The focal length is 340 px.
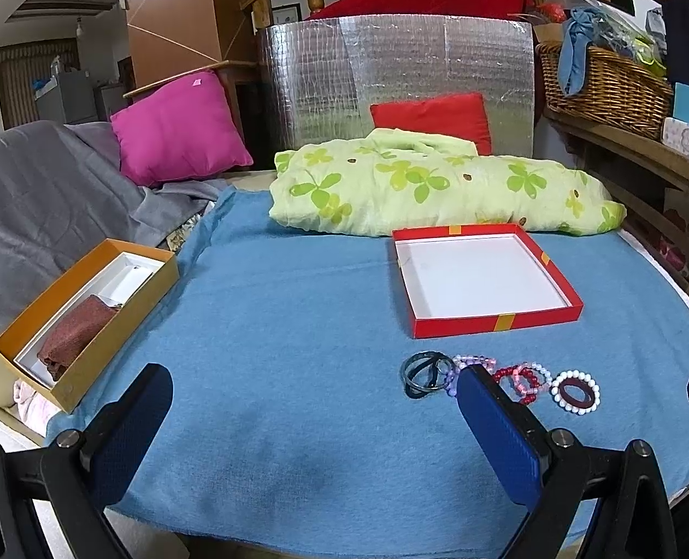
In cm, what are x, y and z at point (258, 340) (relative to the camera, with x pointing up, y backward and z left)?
(-8.6, -45.1, 11.8)

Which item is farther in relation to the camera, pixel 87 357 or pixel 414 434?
pixel 87 357

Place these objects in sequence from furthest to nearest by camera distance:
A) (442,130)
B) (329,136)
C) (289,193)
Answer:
(329,136) > (442,130) > (289,193)

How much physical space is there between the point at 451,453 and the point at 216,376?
0.298 m

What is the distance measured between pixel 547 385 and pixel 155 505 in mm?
456

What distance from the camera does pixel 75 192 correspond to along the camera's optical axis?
605 mm

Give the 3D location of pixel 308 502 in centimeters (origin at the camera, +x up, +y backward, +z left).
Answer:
(-21.5, -27.0, 2.9)

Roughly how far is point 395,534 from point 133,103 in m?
1.393

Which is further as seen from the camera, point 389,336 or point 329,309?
point 329,309

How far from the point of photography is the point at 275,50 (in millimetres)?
1011

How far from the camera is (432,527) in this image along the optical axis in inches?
9.35

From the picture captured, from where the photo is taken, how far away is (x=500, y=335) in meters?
0.413

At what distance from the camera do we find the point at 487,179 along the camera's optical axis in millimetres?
620

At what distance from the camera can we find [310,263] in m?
0.611

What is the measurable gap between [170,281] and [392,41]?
105.5cm

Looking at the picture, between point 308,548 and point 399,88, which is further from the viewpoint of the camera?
point 399,88

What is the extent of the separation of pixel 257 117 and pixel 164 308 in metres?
0.930

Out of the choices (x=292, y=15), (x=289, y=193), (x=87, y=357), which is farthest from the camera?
(x=292, y=15)

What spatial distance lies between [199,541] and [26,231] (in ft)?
2.202

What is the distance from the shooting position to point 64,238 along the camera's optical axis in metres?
0.535

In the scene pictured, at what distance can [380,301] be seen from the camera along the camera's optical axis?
0.502m

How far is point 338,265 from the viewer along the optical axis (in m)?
0.599

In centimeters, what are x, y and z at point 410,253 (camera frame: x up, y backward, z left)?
(4.8, -60.5, -12.0)
